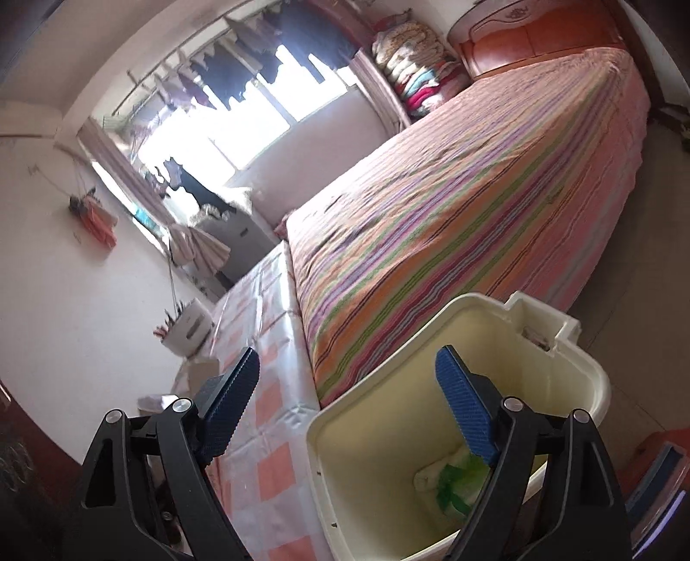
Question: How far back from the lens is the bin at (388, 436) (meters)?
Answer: about 0.24 meters

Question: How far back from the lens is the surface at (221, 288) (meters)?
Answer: about 2.02 meters

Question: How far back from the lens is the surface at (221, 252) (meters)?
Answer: about 1.84 meters

